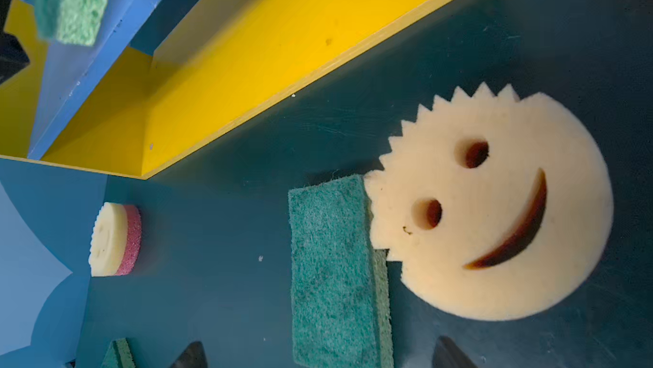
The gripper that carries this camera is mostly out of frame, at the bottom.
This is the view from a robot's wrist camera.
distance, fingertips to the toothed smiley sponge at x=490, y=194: 10.2 centimeters.
